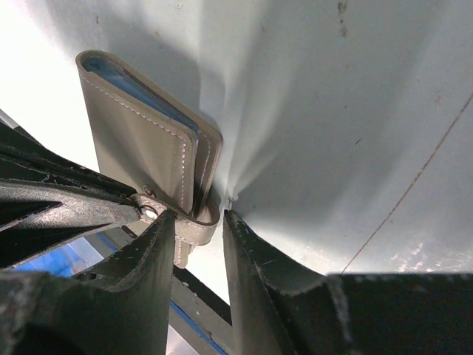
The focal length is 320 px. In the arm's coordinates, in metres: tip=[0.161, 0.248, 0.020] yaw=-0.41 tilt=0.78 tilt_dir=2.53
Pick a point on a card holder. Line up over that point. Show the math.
Card holder: at (157, 143)
Where the gripper would land: (198, 215)
Error right in the image ≈ -0.015 m
Error up in the image ≈ 0.038 m
Image right, in the arm's axes = (cos(yaw), sin(yaw)) = (cos(-0.41), sin(-0.41)) = (0.917, -0.399)
Image up, in the arm's axes = (-sin(yaw), cos(yaw)) = (0.399, 0.917)
Move = error right × image right + error up × image up = -0.015 × (0.917, -0.399) + 0.038 × (0.399, 0.917) = (0.001, 0.041) m
Goal = tip + move = (0.161, 0.248) + (0.001, 0.041) = (0.162, 0.289) m
Length of the move = √(0.001² + 0.041²) = 0.041 m
Lined up already (within 0.02 m)? 0.041 ≥ 0.02, so no
